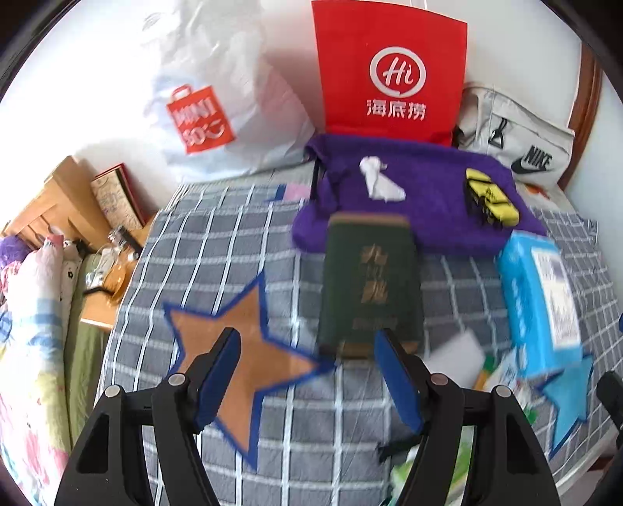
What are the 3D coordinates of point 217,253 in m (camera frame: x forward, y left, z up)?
(0.283, 0.112, 0.021)

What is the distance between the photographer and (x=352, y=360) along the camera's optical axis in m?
0.204

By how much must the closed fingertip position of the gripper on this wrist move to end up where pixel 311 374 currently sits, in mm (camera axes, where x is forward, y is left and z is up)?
(70, -4, -58)

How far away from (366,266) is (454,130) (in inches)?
13.52

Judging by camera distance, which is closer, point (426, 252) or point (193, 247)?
point (426, 252)

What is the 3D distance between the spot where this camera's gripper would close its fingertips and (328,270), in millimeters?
70

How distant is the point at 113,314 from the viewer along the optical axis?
0.451 m

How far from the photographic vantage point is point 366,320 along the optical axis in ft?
0.529

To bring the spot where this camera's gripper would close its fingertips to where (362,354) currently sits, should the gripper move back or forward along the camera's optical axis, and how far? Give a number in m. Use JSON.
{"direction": "forward", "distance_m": 0.052}

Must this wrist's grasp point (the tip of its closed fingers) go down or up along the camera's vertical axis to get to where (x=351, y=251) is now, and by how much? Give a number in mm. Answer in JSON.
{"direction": "up", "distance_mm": 50}

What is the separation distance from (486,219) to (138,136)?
0.745 metres

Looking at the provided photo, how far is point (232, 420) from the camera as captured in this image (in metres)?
0.179

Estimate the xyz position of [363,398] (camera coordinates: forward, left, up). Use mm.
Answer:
(184, -49, -112)

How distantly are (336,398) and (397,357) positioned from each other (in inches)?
5.03

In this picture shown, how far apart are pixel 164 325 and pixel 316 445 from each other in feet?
0.665

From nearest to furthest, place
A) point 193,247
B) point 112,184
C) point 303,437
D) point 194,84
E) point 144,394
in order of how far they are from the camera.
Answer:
point 144,394 → point 303,437 → point 194,84 → point 193,247 → point 112,184

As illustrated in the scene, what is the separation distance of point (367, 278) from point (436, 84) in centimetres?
33.0

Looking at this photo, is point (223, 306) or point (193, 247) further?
point (193, 247)

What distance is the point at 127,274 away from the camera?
0.335m

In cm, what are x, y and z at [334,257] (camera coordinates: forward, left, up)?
(19.3, -2.1, 1.1)

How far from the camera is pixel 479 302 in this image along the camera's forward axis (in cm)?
21.7

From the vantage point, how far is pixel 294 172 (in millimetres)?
356

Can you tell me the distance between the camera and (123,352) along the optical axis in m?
0.210

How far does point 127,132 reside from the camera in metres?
0.402

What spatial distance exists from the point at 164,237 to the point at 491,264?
17.66 inches

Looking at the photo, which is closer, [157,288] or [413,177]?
[157,288]

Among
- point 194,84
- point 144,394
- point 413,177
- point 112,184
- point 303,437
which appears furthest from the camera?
point 112,184
